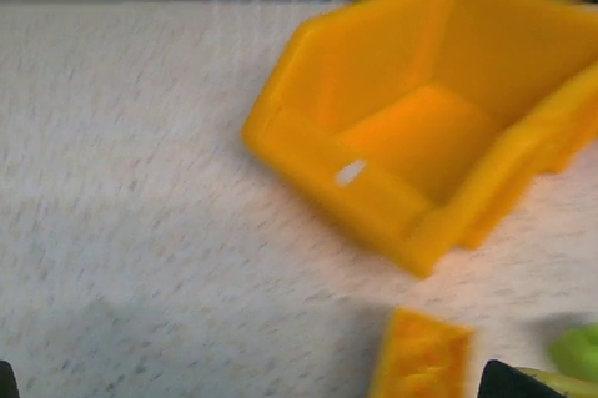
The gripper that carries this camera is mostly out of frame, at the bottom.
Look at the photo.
How far are the tips of the gripper jaws from the orange brick at [421, 383]?
a) 10.5 cm
b) 18.0 cm
=> a) 10.5 cm
